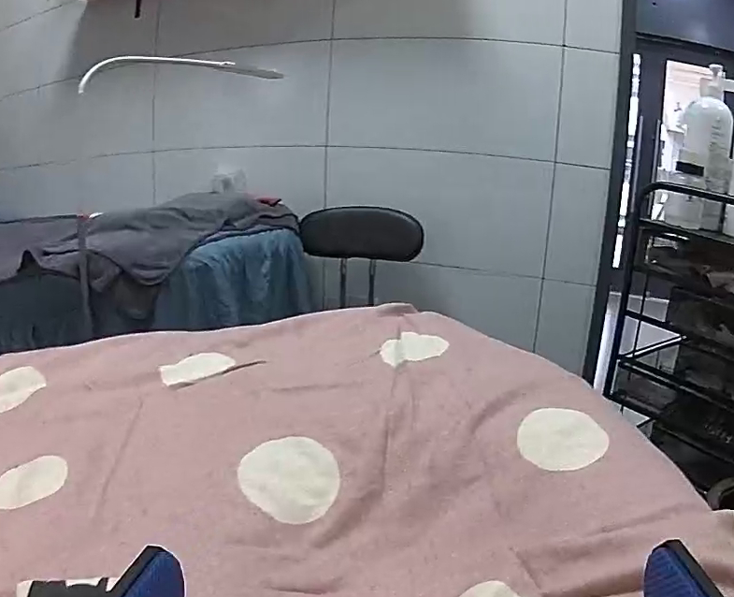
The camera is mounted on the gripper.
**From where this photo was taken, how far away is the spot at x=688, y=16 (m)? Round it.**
3.5 m

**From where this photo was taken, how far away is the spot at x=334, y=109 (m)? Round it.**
1.5 m

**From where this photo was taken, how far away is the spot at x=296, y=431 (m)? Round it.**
0.4 m

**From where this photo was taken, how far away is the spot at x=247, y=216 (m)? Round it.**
1.3 m

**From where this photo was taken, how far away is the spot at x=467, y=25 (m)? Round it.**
1.3 m

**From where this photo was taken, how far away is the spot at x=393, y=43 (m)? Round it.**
1.4 m

